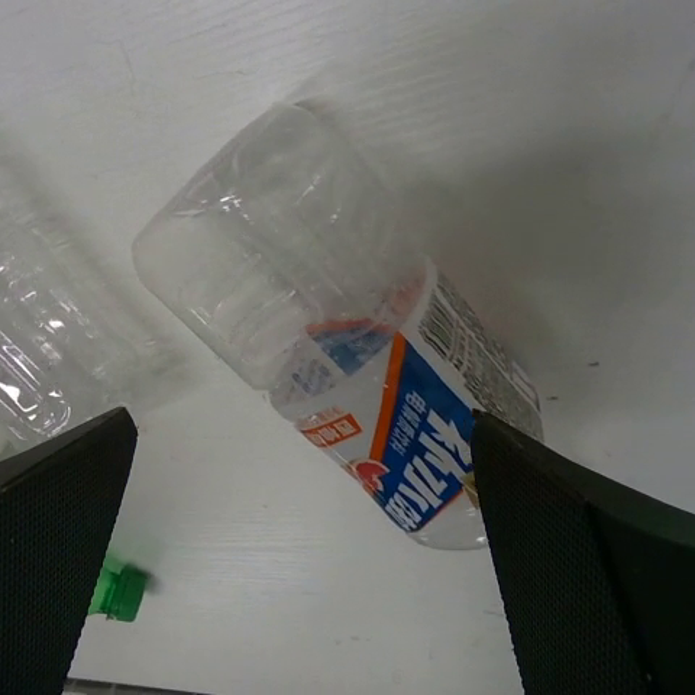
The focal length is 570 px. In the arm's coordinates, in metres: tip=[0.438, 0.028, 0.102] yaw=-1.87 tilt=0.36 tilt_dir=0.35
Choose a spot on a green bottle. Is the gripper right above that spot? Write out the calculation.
Green bottle: pixel (119, 585)
Going straight down, the gripper lands at: (327, 354)
Offset right in the image ≈ -0.154 m
Offset up in the image ≈ -0.244 m
Image right, in the arm's axes = (cos(yaw), sin(yaw)) = (cos(-1.87), sin(-1.87)) = (-0.295, -0.956)
Image up, in the arm's axes = (-sin(yaw), cos(yaw)) = (0.956, -0.295)
Move = offset right × image right + offset up × image up = -0.154 × (-0.295, -0.956) + (-0.244) × (0.956, -0.295) = (-0.188, 0.219) m
Goal = tip + move = (0.438, 0.028) + (-0.188, 0.219) = (0.250, 0.247) m
Length of the move = √((-0.188)² + 0.219²) = 0.289 m
Lined up (within 0.02 m)? 0.289 ≥ 0.02, so no
